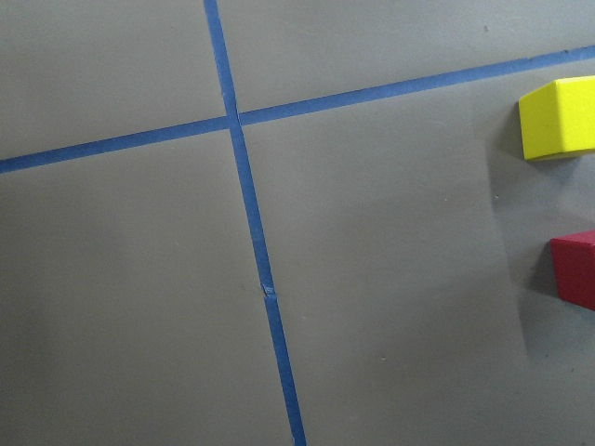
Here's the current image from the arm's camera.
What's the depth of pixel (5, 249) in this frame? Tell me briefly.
The camera sees pixel (5, 249) at a depth of 329 millimeters.

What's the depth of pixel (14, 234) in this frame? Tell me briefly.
The camera sees pixel (14, 234) at a depth of 329 millimeters.

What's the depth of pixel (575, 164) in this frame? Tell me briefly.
The camera sees pixel (575, 164) at a depth of 339 millimeters.

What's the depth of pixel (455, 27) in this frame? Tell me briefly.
The camera sees pixel (455, 27) at a depth of 334 millimeters.

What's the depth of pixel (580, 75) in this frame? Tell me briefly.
The camera sees pixel (580, 75) at a depth of 338 millimeters.

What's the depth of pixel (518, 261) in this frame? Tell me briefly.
The camera sees pixel (518, 261) at a depth of 339 millimeters.

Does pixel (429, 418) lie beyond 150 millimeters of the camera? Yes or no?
Yes

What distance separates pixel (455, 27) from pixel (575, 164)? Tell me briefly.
The distance of pixel (455, 27) from pixel (575, 164) is about 143 millimeters.

